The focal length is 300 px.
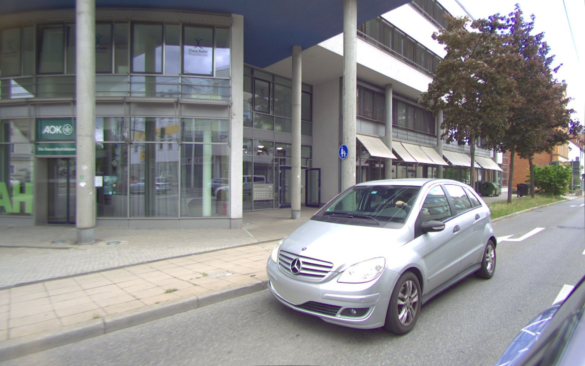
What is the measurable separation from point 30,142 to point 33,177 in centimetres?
111

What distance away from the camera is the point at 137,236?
28.1 feet

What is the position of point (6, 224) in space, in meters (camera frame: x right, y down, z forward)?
(-9.55, 1.47, 10.26)

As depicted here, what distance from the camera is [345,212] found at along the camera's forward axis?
13.8 ft

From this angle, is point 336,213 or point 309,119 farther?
point 309,119

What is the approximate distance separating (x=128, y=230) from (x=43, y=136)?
434cm

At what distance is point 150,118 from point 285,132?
25.4 feet

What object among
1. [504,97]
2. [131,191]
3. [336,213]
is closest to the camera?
[336,213]

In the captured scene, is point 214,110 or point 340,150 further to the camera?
point 214,110

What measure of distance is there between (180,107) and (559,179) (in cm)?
3570

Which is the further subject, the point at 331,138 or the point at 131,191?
the point at 331,138

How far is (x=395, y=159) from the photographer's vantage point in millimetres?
19299

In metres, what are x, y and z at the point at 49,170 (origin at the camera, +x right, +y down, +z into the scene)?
(-9.60, -0.36, 12.14)

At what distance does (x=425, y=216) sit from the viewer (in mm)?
4318

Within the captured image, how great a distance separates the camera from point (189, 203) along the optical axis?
41.7 ft

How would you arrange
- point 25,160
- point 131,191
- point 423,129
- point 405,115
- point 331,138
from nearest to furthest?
1. point 131,191
2. point 25,160
3. point 331,138
4. point 405,115
5. point 423,129

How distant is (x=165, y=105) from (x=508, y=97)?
14.8 m

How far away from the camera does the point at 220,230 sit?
9.68m

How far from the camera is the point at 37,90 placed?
10.2 metres

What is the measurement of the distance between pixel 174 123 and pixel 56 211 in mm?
5255

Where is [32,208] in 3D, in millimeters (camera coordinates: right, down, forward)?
(-8636, 932, 10206)

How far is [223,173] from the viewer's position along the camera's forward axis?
11.7 metres

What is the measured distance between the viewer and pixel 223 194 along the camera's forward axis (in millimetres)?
11726
